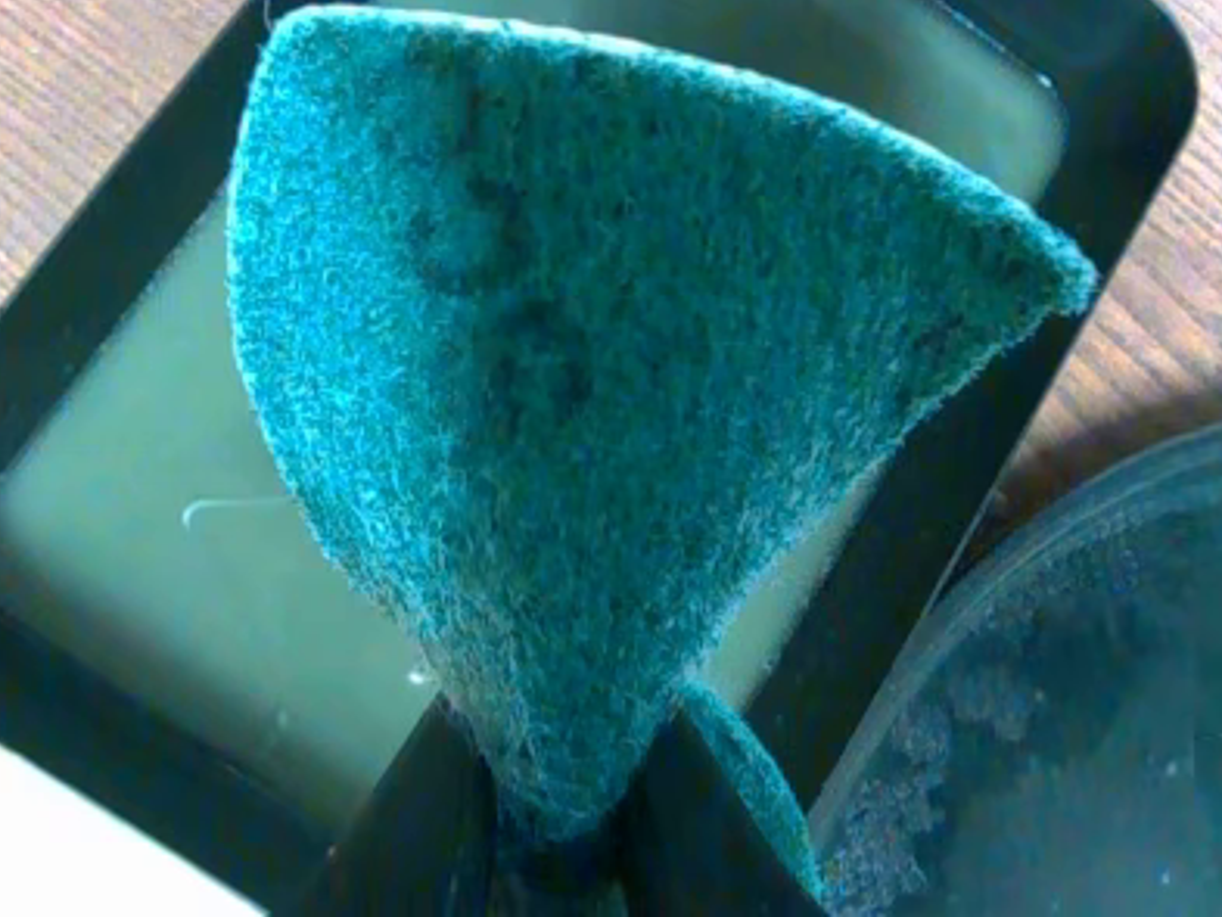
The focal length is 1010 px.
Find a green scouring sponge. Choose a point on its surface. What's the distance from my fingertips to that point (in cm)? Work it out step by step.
Where the fingertips would meet: at (546, 718), depth ≈ 9.5 cm
Green scouring sponge: at (620, 284), depth ≈ 6.7 cm
Ahead = object depth - fingertip depth = 6.7 - 9.5 = -2.8 cm
Right of the fingertips ≈ 0.5 cm
Down from the fingertips ≈ -3.9 cm
Straight-line distance = √(ahead² + right² + down²) = √((-2.8)² + 0.5² + (-3.9)²) = 4.8 cm
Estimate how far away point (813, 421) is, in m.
0.070
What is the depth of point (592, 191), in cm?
6.6
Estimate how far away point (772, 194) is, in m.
0.067
